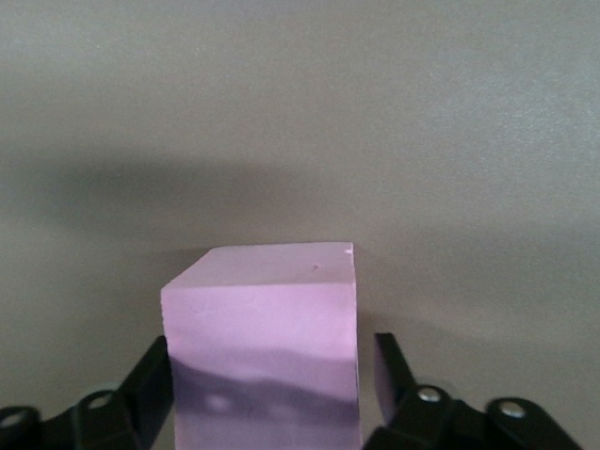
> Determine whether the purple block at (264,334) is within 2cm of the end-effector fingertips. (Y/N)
N
